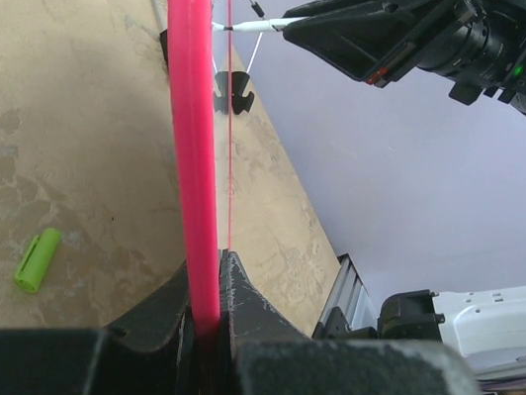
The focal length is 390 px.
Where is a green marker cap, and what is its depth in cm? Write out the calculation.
Location: (34, 267)
Opposite edges: (23, 289), (50, 227)
Size in the image = sqrt((50 - 23)**2 + (289 - 227)**2) = 68 px
Physical size ~ 4.2 cm
Distance from the camera = focal length * physical size / size in the image = 390 * 4.2 / 68 = 24.1 cm
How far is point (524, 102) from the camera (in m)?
0.34
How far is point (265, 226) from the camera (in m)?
0.53
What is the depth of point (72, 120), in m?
0.31
